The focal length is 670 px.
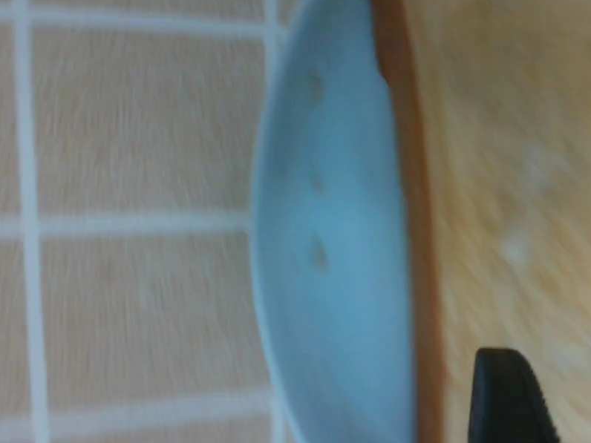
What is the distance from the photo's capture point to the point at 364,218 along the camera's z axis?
152 mm

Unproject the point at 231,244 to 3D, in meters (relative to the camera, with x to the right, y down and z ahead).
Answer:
(-0.014, 0.005, 0.147)

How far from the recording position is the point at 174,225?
0.144m

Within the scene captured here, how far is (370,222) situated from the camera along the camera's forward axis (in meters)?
0.152

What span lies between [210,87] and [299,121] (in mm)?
20

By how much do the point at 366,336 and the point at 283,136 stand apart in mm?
49

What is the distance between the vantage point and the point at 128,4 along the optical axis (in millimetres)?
139

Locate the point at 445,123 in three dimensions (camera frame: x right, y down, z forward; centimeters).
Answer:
(3.1, -2.0, 13.7)

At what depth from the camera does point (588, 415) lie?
0.148 metres

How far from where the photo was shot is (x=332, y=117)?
0.478ft

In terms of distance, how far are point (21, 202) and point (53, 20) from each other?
0.036 metres

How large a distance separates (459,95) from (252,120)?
45 mm

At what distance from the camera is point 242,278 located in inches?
5.84

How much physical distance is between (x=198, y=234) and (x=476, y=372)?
0.067 meters

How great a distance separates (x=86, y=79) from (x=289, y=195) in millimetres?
46

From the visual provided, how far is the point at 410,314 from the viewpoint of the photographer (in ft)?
0.507

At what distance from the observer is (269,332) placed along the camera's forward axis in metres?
0.130

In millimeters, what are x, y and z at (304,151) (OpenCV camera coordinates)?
(2, -15, 142)
